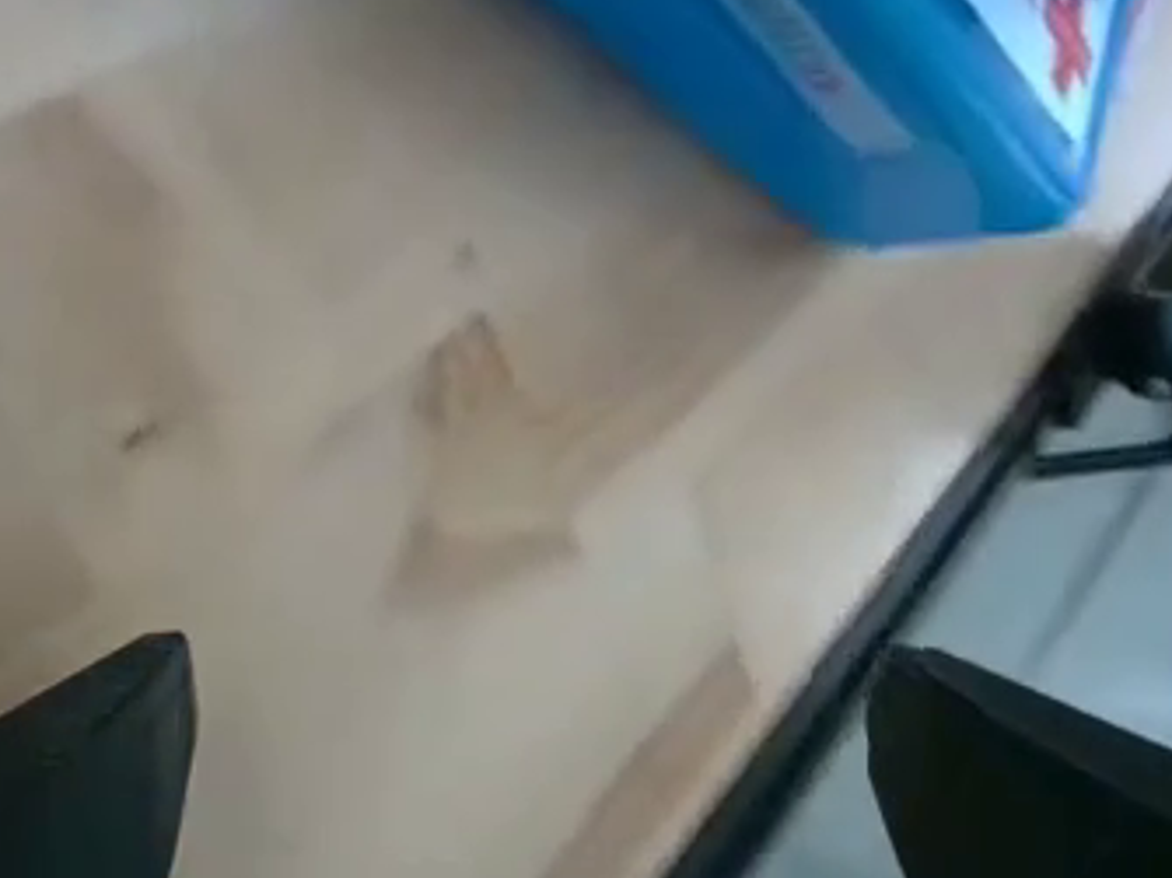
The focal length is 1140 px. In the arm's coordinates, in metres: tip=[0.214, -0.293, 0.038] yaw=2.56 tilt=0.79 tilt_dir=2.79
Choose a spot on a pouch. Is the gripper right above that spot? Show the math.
Pouch: pixel (841, 22)
Where the gripper would land: (221, 581)
Gap right in the picture ≈ 0.076 m
Gap up in the picture ≈ 0.074 m
Picture right, in the arm's axes = (cos(yaw), sin(yaw)) = (cos(2.56), sin(2.56)) = (-0.836, 0.549)
Picture up, in the arm's axes = (-sin(yaw), cos(yaw)) = (-0.549, -0.836)
Move = gap right × picture right + gap up × picture up = 0.076 × (-0.836, 0.549) + 0.074 × (-0.549, -0.836) = (-0.104, -0.020) m
New position = tip + move = (0.214, -0.293) + (-0.104, -0.020) = (0.110, -0.313) m
Distance to move = √((-0.104)² + (-0.020)²) = 0.106 m
Lined up (within 0.02 m)? 0.106 ≥ 0.02, so no
